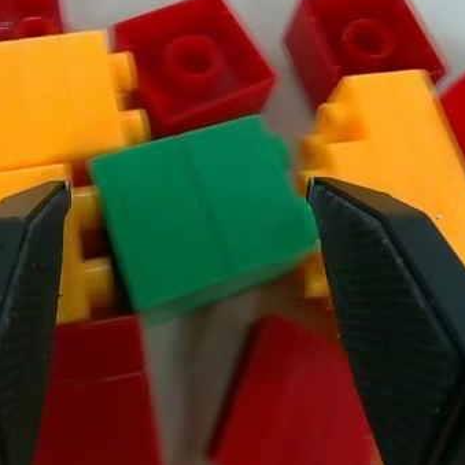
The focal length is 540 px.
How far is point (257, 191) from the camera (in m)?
0.110
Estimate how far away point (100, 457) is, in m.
0.086
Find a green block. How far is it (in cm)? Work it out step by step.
Position in the image: (205, 210)
Edge pixels: (113, 244), (292, 184)
Size in pixels = sqrt((292 - 113)^2 + (244 - 184)^2) = 189 px
True size: about 3.9 cm
Depth = focal length * true size / size in pixels = 540 * 3.9 / 189 = 11.1 cm
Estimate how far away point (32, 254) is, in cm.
7.5
